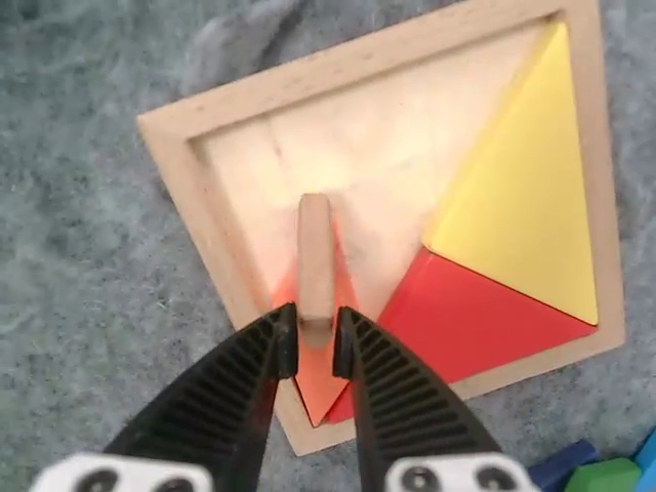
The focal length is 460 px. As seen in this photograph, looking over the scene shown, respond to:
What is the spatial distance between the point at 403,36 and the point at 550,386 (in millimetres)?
140

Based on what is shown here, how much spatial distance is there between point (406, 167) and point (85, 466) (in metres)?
0.108

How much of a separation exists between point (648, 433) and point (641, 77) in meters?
0.146

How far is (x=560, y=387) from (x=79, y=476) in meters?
0.170

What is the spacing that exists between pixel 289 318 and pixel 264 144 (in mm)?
51

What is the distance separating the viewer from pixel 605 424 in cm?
19.0

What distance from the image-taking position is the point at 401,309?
149 mm

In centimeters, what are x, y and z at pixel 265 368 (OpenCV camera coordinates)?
(-1.2, 2.8, 10.1)

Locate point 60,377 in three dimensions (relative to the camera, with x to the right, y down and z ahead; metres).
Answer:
(-0.085, 0.045, 0.152)

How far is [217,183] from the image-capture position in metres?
0.136

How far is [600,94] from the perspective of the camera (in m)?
0.140

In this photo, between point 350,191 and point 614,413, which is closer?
point 350,191

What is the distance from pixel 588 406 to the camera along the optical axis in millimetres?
185

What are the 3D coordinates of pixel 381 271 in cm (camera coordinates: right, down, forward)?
(1.9, 1.0, 15.1)

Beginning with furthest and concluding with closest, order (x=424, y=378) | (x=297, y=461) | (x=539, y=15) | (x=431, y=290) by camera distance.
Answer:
(x=297, y=461)
(x=431, y=290)
(x=539, y=15)
(x=424, y=378)

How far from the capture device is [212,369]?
9.7cm

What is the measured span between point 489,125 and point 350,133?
0.040m

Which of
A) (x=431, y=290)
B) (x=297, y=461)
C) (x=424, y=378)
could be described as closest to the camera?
(x=424, y=378)

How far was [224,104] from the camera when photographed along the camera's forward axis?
127mm

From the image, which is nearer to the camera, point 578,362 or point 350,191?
point 350,191

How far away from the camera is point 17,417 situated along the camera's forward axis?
0.155 m

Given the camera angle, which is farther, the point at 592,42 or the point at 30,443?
the point at 30,443

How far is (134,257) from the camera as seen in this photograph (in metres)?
0.142
